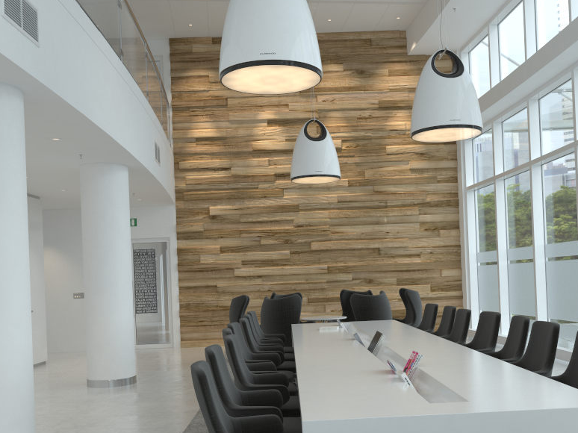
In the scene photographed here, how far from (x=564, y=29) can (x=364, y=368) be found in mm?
6382

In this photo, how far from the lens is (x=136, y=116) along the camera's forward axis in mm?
9315

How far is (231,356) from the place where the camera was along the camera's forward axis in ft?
15.9

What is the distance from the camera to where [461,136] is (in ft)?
27.3

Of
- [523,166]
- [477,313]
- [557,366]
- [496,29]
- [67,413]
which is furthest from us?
[477,313]

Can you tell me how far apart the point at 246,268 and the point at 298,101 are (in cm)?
380

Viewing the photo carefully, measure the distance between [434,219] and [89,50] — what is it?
9.06 metres

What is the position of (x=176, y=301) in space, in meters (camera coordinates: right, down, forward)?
(-2.43, 1.84, 14.34)

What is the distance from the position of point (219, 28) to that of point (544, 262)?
26.8ft

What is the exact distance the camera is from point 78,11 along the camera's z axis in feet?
22.4

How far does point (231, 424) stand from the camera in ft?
11.7

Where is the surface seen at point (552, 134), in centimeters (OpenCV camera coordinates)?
(419, -131, 1048)

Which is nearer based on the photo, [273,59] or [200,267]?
[273,59]

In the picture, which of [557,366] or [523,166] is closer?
[557,366]

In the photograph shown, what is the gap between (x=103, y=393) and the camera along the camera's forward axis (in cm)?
854

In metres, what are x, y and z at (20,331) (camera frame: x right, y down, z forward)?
(-2.23, 0.96, 5.56)

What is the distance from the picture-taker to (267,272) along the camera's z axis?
14.3 meters

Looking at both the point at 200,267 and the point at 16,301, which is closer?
the point at 16,301

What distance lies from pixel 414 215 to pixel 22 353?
10123 millimetres

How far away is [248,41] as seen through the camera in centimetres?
540

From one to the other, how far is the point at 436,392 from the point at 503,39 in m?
10.2

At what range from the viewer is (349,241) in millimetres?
14283

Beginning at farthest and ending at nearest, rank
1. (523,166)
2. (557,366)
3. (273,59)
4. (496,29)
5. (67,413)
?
(496,29), (523,166), (557,366), (67,413), (273,59)
